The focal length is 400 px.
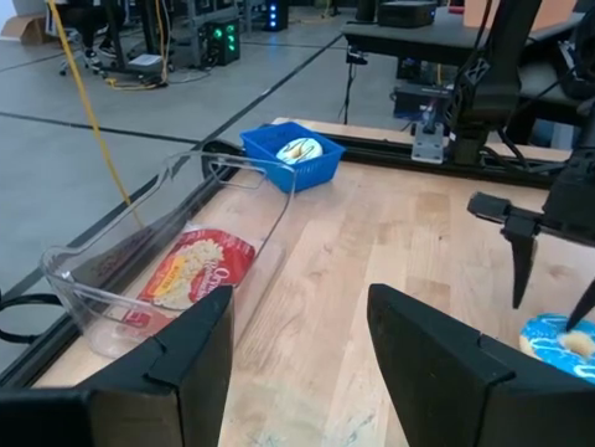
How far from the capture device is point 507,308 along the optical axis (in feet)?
1.435

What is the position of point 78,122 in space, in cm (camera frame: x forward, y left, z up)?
(311.9, 178.4, 82.4)

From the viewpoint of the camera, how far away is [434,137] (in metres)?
0.739

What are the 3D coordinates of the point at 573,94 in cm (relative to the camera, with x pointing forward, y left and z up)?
(81.2, -52.4, 24.5)

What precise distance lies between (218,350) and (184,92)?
4063 millimetres

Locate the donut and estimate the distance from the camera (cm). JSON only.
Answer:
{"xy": [580, 345], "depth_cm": 36.7}

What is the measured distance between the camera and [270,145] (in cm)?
70.7

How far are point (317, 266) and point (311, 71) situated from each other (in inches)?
167.65

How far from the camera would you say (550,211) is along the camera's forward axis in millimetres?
372

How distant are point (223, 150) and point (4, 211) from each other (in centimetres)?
197.4

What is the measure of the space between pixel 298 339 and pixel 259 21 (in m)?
6.578

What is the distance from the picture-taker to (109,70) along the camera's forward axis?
4097 mm

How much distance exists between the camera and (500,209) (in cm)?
40.0

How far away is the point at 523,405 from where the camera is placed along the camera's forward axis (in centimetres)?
5.4

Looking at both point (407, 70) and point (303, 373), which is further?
point (407, 70)

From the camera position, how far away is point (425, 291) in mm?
454

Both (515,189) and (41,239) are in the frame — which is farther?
(41,239)
